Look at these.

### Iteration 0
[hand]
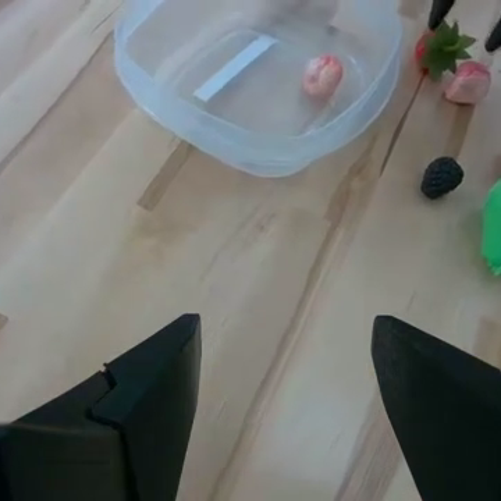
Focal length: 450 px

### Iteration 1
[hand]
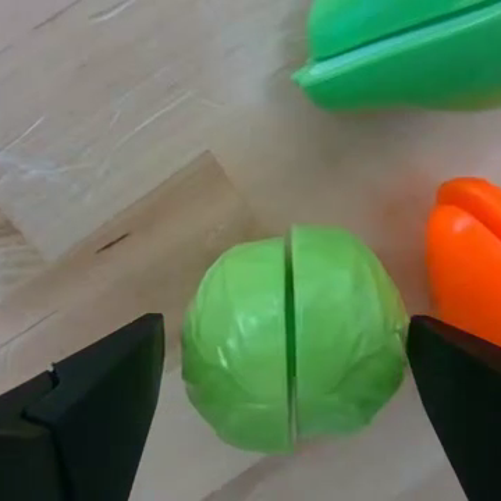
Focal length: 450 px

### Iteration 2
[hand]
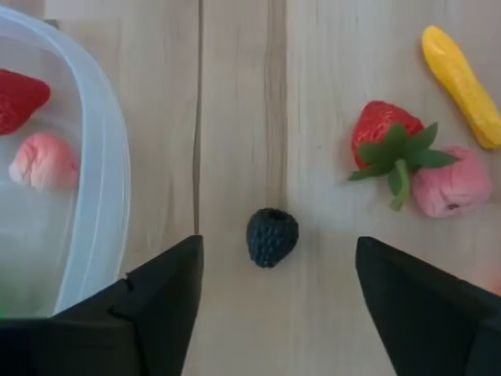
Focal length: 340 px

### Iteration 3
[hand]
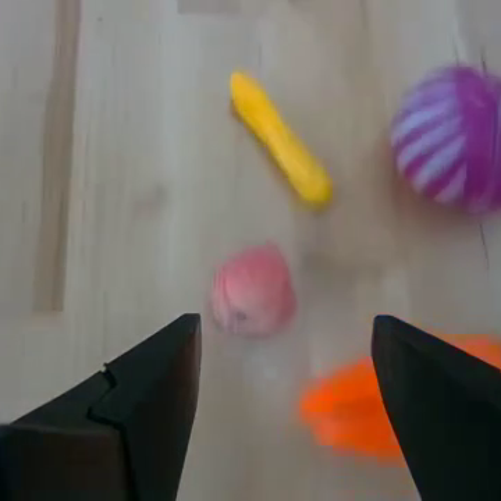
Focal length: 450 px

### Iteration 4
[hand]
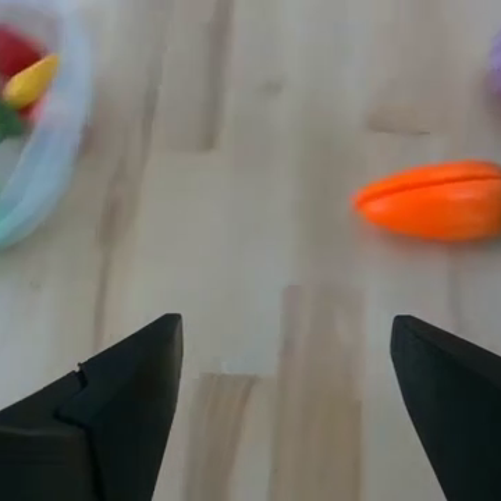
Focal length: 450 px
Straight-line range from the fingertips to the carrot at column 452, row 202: 137 millimeters.
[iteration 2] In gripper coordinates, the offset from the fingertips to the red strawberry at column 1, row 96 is 120 millimeters left, 44 millimeters up and 56 millimeters forward.
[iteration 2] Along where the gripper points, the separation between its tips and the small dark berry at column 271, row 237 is 33 millimeters.
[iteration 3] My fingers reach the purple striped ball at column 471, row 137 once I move 65 millimeters right, 41 millimeters up and 58 millimeters forward.
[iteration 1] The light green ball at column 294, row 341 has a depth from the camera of 87 millimeters.
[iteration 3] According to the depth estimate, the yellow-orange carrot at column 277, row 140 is 177 millimeters from the camera.
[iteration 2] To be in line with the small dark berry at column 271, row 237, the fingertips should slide 1 millimeter left.
